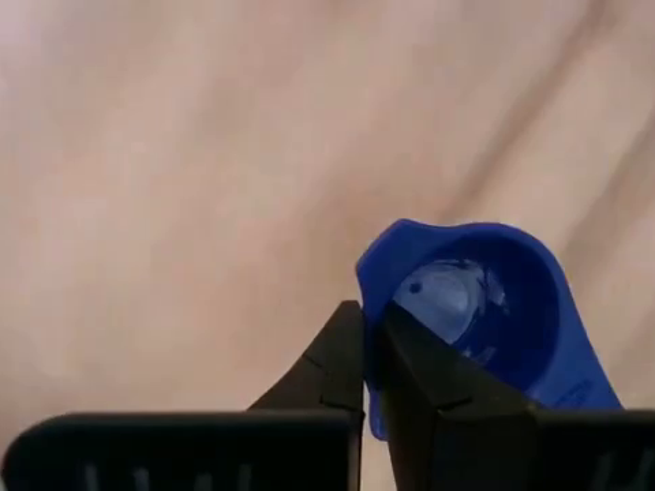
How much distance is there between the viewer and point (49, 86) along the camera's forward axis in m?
0.179

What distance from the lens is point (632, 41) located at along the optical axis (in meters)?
0.179

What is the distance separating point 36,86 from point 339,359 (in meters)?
0.180

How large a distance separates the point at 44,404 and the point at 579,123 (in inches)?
9.77

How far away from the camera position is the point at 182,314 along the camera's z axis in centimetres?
18.0

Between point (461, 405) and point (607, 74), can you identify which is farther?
point (607, 74)

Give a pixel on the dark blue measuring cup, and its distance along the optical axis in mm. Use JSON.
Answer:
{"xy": [487, 321], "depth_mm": 122}

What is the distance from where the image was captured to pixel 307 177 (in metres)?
0.179

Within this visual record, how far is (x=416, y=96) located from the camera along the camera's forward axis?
7.05 inches

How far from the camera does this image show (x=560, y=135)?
179 mm

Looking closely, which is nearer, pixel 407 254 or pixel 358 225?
pixel 407 254

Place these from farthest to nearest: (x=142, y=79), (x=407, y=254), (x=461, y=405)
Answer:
(x=142, y=79), (x=407, y=254), (x=461, y=405)

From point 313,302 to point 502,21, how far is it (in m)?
0.138

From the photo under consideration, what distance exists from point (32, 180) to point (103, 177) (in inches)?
1.15

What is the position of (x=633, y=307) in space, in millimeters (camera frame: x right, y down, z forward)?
(126, 26, 180)

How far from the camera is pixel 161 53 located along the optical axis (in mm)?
179

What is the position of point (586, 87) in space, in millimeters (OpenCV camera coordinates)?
(105, -64, 179)

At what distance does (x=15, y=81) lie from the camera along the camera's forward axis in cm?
17.9
